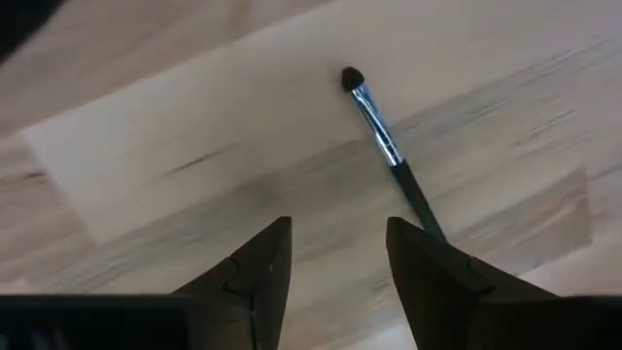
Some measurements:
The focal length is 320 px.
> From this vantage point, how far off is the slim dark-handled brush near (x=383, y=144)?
11.0cm from the camera.
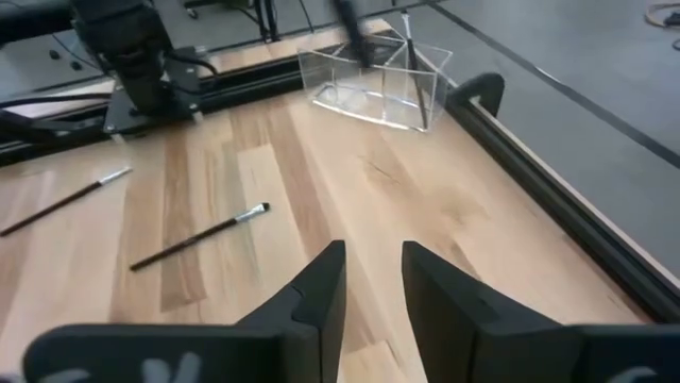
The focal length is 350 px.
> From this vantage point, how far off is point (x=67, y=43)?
270.6cm from the camera.
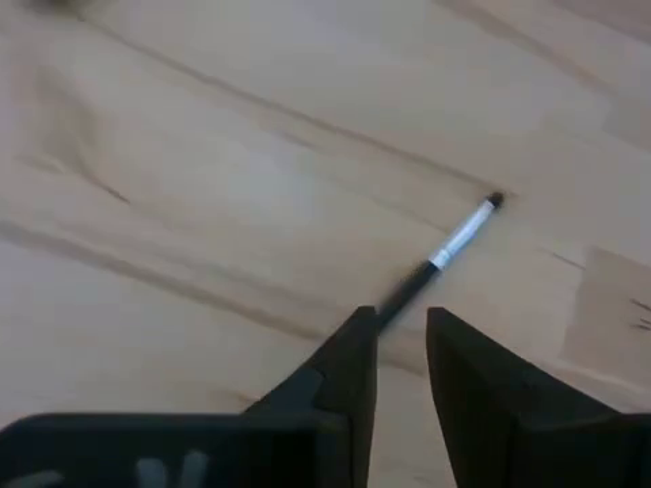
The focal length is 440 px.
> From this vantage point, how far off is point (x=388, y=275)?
15.0cm from the camera.
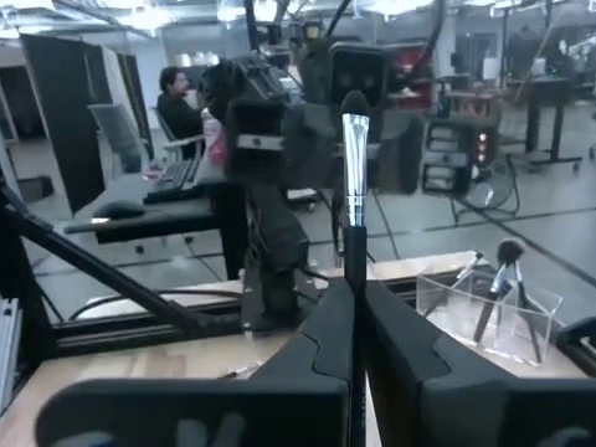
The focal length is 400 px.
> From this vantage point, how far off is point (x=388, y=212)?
357.3cm from the camera.
